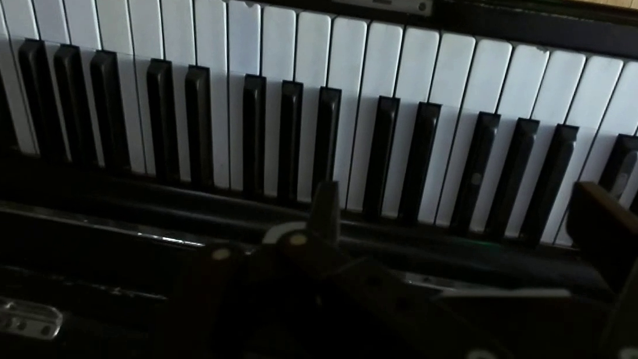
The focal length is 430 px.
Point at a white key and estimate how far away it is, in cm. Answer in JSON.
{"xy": [421, 39], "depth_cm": 27.9}
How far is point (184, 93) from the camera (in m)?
0.311
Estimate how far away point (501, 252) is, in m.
0.321
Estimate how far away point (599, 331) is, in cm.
8.4
